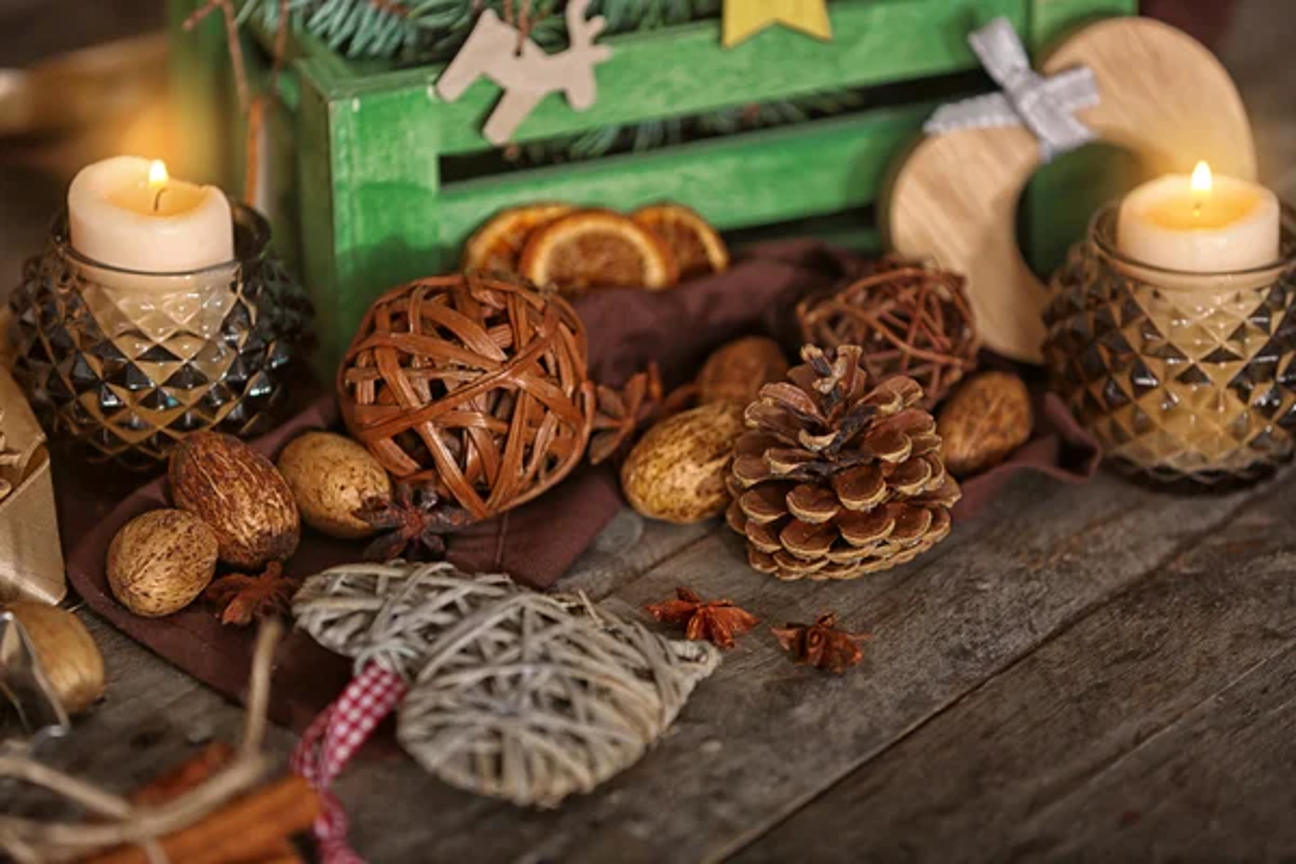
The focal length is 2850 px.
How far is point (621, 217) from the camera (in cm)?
89.8
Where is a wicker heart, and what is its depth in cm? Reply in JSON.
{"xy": [506, 675], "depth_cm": 74.1}
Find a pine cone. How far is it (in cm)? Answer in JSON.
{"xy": [839, 474], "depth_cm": 80.1}
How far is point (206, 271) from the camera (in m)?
0.82
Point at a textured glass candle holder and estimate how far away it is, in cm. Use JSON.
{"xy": [156, 346], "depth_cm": 82.7}
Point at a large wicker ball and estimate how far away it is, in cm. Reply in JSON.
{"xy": [469, 389], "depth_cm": 80.2}
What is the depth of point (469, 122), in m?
0.88
